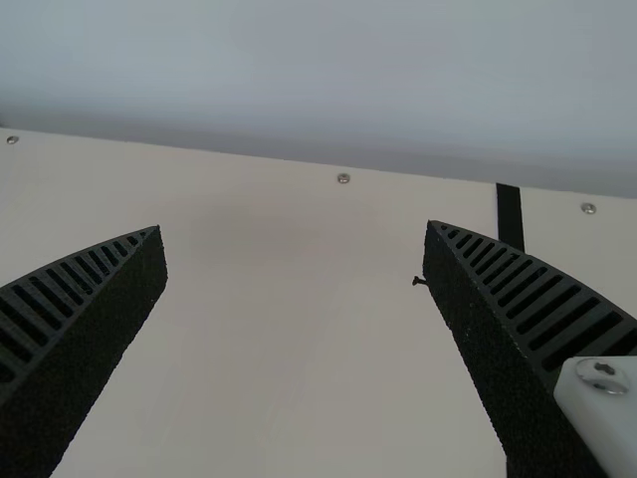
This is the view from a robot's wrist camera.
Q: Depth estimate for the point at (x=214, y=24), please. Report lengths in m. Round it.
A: 0.39 meters
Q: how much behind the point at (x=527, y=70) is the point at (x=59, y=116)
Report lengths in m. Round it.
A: 0.19 meters
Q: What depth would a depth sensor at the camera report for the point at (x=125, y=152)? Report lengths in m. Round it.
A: 0.49 meters
